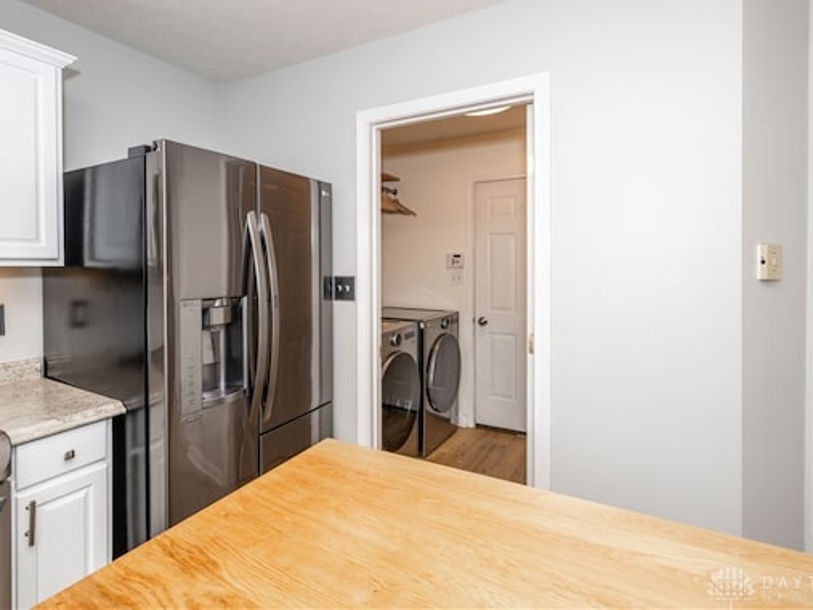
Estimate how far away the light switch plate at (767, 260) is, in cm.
152.8
